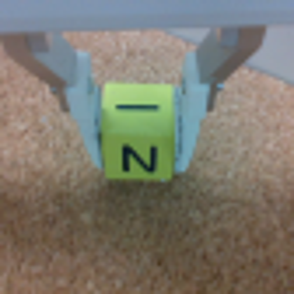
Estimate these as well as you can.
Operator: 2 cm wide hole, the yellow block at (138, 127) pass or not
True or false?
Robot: false
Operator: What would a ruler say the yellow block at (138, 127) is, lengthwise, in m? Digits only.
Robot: 0.047
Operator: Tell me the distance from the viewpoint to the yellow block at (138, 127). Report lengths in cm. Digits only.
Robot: 17.3
